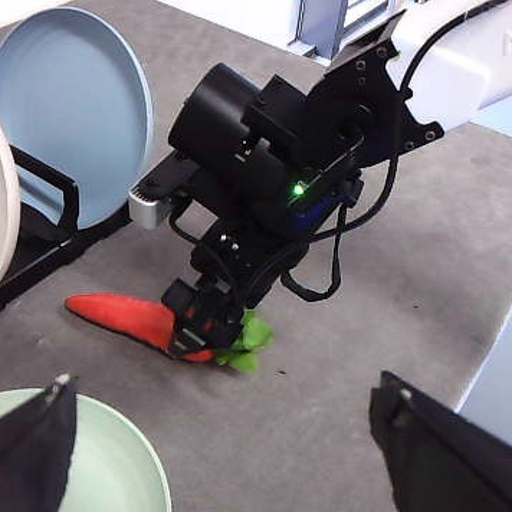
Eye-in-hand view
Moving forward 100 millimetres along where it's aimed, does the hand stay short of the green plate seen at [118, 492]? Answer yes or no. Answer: yes
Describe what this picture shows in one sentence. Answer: A black gripper on a white robot arm reaches down to a toy-like orange-red carrot with green leaves on a grey surface, with plates at the left side.
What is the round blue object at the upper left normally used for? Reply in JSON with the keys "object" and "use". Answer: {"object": "plate", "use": "serving or holding food"}
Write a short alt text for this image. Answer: A robot arm's gripper over a carrot on a grey surface near some plates.
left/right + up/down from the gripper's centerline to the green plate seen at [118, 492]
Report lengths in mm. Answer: left: 73 millimetres, then down: 225 millimetres
